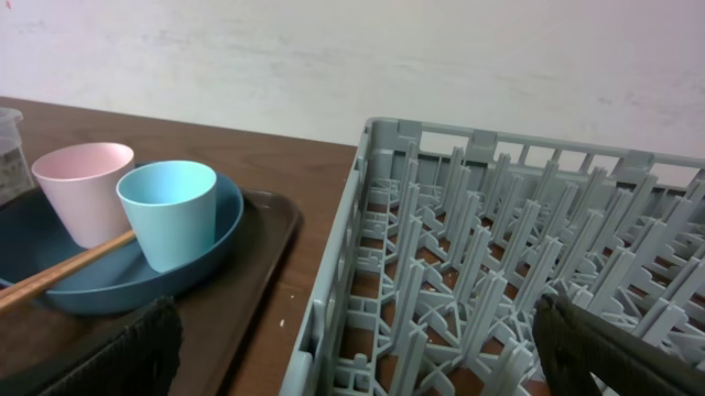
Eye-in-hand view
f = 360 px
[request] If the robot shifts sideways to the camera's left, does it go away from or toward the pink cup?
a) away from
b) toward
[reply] b) toward
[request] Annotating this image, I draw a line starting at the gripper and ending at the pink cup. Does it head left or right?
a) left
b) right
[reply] a) left
